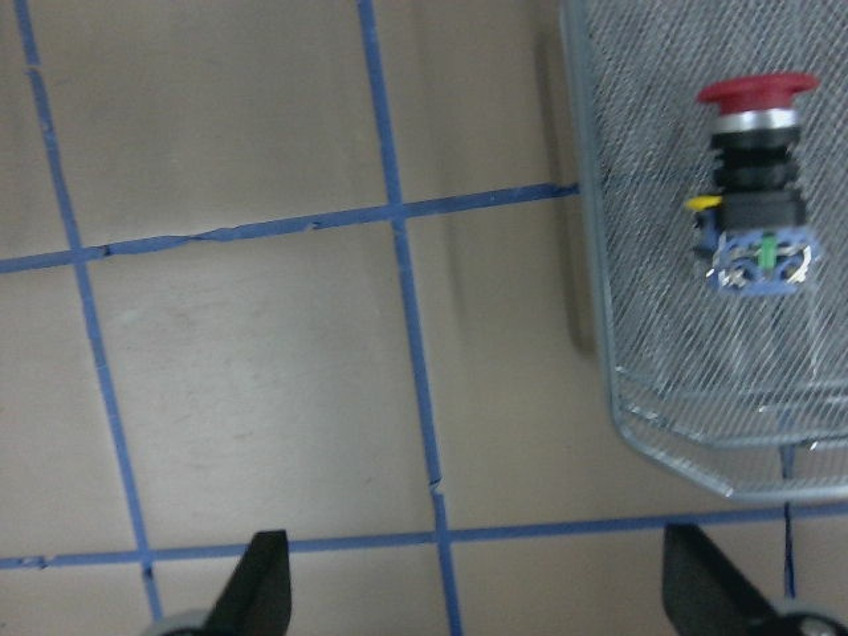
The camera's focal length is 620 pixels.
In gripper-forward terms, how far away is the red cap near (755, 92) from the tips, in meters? 0.117 meters
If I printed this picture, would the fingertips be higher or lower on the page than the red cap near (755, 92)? lower
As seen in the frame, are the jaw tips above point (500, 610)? yes
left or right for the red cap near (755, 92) right
